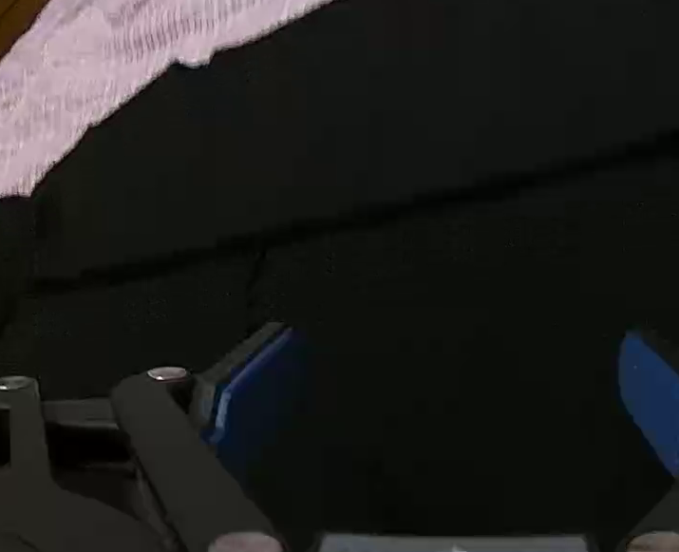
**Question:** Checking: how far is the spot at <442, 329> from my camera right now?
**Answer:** That's 0.215 meters.

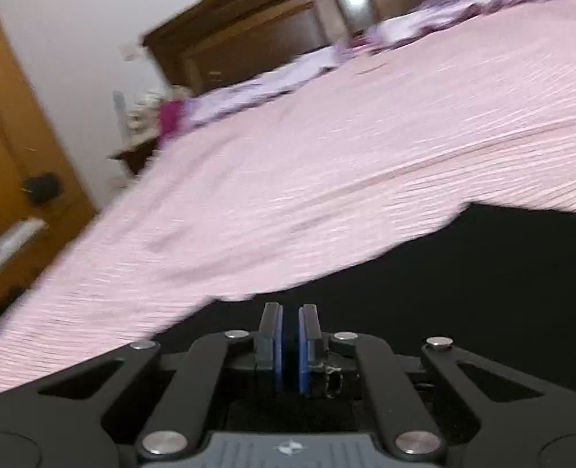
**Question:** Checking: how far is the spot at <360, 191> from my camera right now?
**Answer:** That's 0.480 meters.

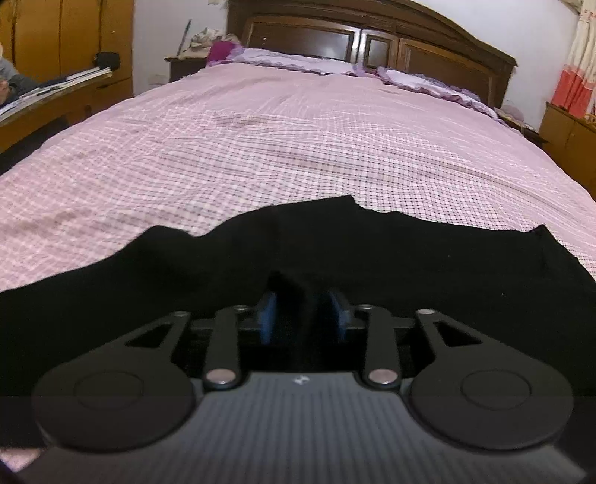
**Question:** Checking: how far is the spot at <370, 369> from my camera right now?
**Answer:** That's 0.062 meters.

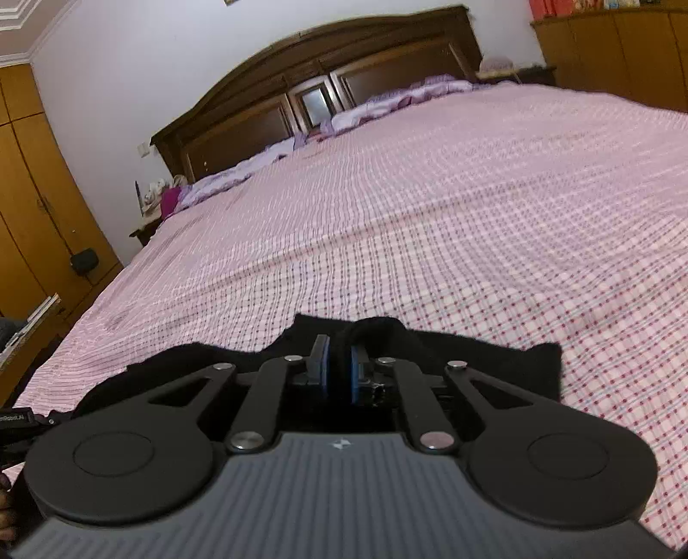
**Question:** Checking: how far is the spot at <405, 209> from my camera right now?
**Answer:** That's 0.316 meters.

